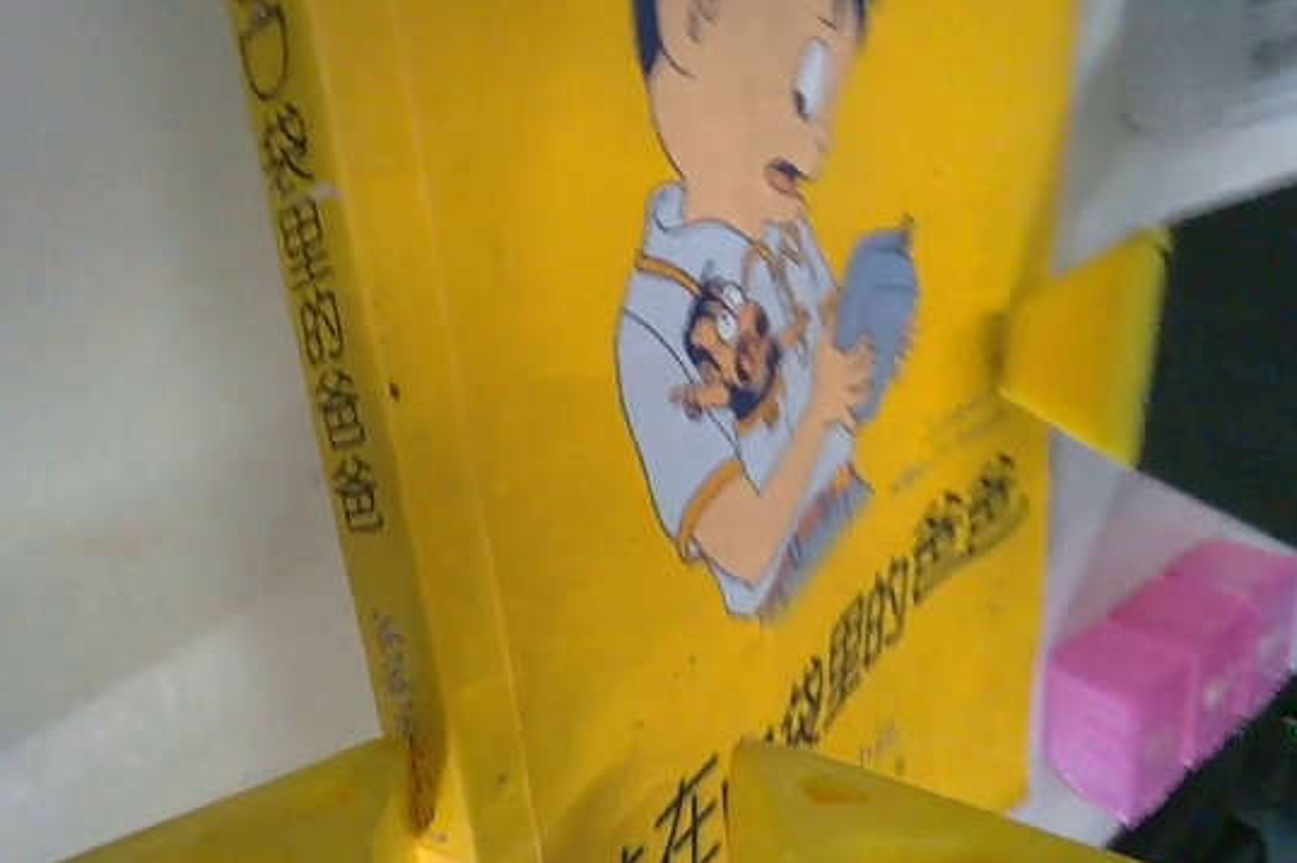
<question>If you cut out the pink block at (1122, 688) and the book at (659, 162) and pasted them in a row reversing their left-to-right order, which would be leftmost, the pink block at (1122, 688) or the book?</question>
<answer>the pink block</answer>
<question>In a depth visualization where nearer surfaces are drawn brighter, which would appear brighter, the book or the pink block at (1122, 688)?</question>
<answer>the book</answer>
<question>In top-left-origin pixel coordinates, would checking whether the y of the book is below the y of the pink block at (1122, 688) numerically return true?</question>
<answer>yes</answer>
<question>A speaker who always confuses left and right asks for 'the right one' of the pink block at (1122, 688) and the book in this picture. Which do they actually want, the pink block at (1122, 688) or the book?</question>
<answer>the book</answer>
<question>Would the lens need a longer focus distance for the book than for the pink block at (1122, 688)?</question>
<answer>no</answer>
